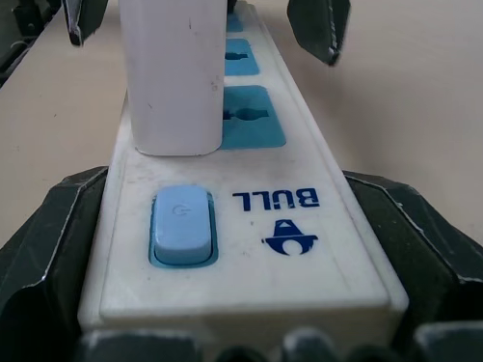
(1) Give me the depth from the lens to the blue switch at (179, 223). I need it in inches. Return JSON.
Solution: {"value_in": 2.9}
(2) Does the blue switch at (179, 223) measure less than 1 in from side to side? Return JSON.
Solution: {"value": true}
